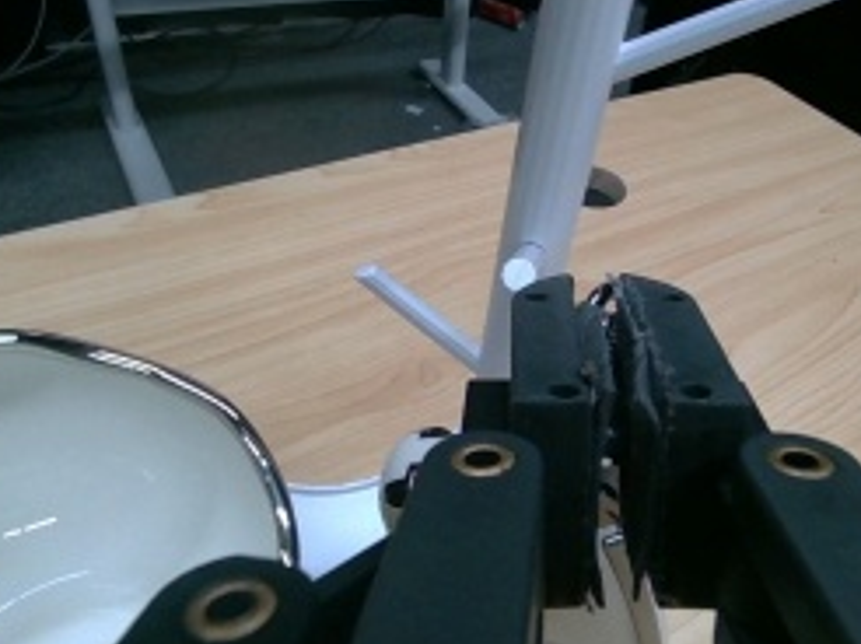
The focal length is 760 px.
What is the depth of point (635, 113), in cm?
56.6
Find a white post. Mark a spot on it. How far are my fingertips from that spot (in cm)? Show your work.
Where the fingertips would meet: pixel (590, 341), depth: about 11.2 cm
White post: pixel (561, 78), depth: about 16.7 cm
Ahead = object depth - fingertip depth = 16.7 - 11.2 = 5.5 cm
Right of the fingertips: about -0.1 cm
Down from the fingertips: about -5.5 cm
Total distance = sqrt(ahead^2 + right^2 + down^2) = sqrt(5.5^2 + (-0.1)^2 + (-5.5)^2) = 7.8 cm
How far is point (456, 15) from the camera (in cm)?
173.5
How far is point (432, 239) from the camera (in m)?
0.421
